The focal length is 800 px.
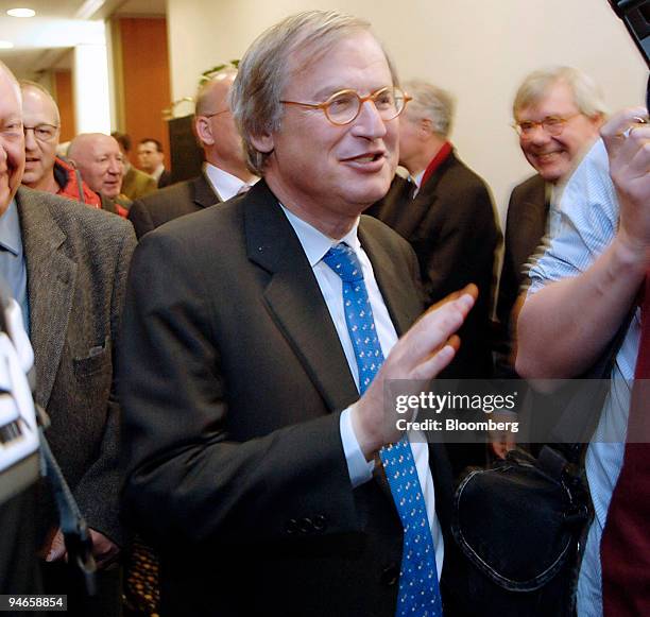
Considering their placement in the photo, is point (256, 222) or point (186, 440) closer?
point (186, 440)

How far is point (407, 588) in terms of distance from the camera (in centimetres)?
137

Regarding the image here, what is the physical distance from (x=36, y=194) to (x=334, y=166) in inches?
29.1

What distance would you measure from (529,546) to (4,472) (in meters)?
0.74

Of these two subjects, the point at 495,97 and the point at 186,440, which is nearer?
the point at 186,440

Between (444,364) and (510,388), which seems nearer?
(444,364)

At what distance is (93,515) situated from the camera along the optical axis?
5.28ft

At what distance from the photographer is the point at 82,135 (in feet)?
18.3

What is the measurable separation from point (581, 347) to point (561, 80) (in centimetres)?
207

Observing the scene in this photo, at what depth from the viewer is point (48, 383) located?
5.04 feet

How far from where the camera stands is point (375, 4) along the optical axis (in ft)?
16.5

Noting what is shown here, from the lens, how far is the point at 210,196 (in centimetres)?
340

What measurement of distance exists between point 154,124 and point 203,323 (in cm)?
1001

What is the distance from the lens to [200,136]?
3.64 m

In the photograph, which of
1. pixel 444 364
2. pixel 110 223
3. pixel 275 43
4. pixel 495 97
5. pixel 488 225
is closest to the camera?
pixel 444 364

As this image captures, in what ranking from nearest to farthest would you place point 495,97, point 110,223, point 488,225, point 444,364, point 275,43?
point 444,364, point 275,43, point 110,223, point 488,225, point 495,97

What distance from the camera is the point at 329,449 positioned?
1139mm

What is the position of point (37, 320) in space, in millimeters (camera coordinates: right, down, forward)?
(-557, 23, 1557)

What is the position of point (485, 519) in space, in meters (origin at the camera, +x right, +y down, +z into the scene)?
(0.23, 0.31, 1.17)

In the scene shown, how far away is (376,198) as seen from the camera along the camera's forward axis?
1.43 meters

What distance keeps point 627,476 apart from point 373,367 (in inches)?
18.5

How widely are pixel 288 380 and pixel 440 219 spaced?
81.9 inches

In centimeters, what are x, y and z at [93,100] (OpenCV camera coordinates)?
(-369, -333, 1283)
